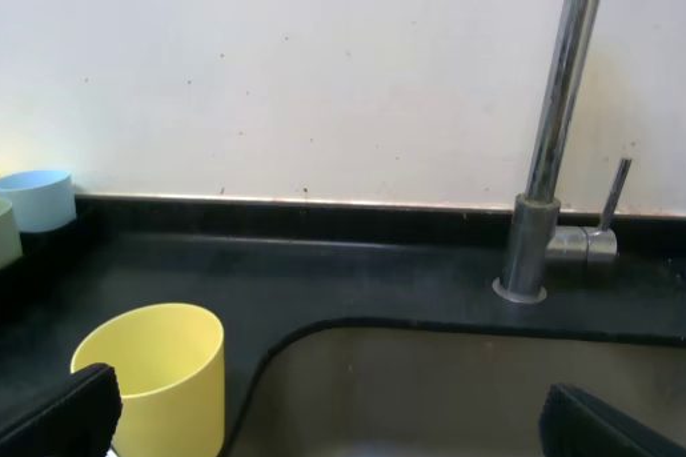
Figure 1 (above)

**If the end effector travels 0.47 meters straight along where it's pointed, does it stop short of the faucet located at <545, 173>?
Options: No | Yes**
No

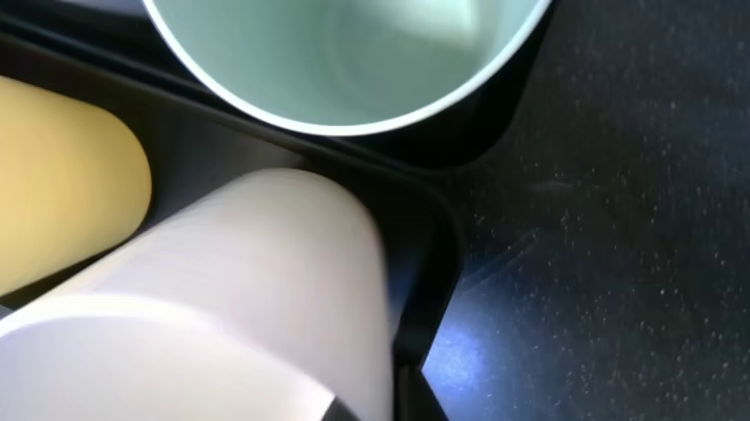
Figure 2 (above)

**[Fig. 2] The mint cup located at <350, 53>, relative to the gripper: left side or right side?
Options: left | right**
left

